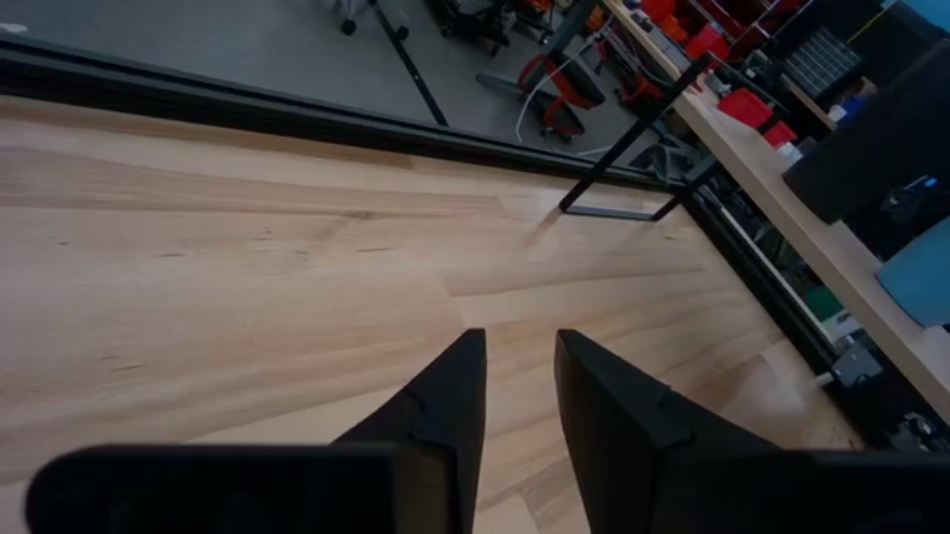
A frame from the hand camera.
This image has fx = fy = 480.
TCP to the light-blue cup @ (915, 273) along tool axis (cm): 23.5
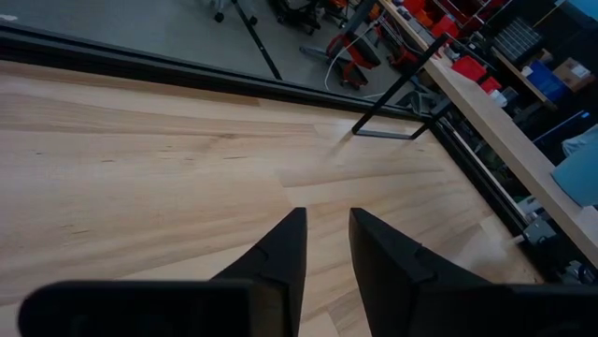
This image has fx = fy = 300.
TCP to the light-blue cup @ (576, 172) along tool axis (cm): 23.5
